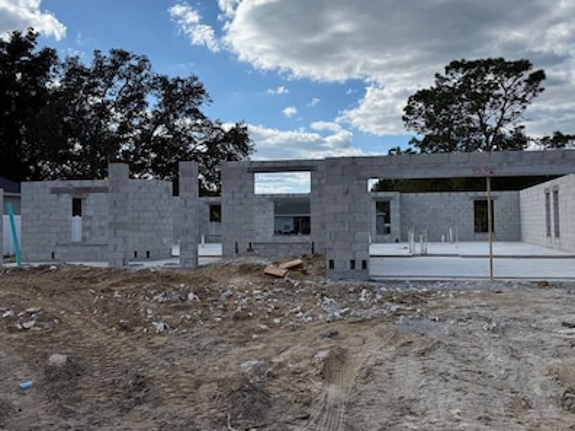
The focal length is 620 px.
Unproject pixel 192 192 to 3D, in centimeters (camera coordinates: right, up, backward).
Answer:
(-271, 67, -1775)

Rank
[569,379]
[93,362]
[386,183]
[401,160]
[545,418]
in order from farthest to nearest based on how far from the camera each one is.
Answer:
[386,183] → [401,160] → [93,362] → [569,379] → [545,418]

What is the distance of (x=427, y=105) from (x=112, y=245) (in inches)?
992

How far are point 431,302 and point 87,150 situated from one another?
29.5 m

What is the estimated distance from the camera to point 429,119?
37.7 m

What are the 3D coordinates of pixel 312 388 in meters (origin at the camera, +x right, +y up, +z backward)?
(0.25, -1.68, -6.09)

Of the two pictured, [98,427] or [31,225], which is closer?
[98,427]

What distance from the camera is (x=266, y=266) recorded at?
1543 centimetres

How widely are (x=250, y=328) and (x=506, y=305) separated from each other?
442 cm

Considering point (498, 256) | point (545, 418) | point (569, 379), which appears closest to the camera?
point (545, 418)

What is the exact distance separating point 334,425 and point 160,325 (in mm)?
4738

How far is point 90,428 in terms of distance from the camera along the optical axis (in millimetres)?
5305

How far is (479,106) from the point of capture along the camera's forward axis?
35.9m

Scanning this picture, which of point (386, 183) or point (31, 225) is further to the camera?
point (386, 183)

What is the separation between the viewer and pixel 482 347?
24.3 feet

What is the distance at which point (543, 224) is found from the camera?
2626 cm

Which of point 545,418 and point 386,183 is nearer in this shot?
point 545,418

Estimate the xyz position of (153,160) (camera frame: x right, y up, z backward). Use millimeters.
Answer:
(-8009, 3320, -37137)

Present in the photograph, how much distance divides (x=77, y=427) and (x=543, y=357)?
4.90 metres

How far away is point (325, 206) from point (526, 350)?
765cm

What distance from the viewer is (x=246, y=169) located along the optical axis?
19.9 meters

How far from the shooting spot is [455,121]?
3673cm

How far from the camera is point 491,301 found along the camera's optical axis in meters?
10.8
